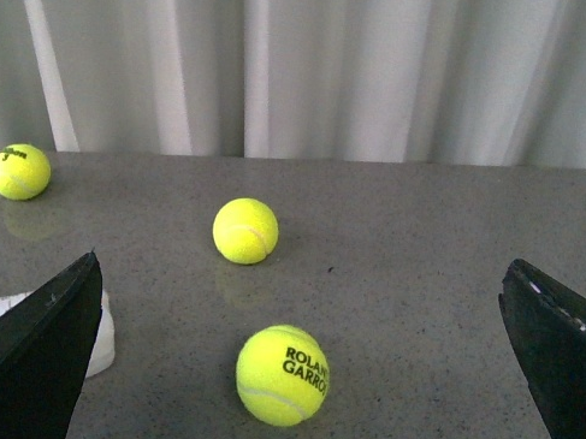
Measured at the fingertips, my distance to the ball at pixel (282,369) is 256 millimeters.
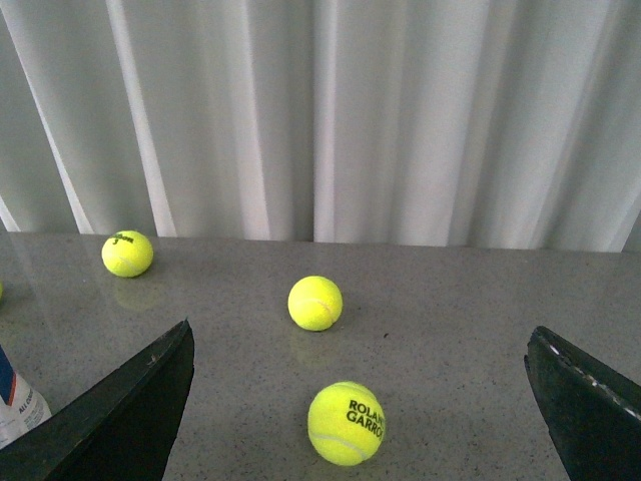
Measured at the fingertips, my distance to the ball at pixel (346,418) is 257 millimeters.
